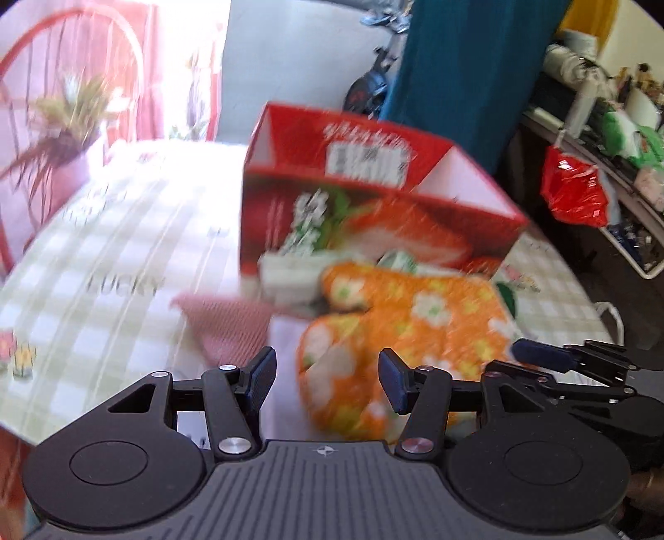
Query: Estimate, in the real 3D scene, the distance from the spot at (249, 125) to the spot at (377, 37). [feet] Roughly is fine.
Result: around 3 ft
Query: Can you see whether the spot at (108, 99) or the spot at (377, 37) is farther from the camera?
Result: the spot at (377, 37)
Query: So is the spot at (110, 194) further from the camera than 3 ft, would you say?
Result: nope
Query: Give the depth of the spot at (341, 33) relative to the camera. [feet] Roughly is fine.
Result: around 5 ft
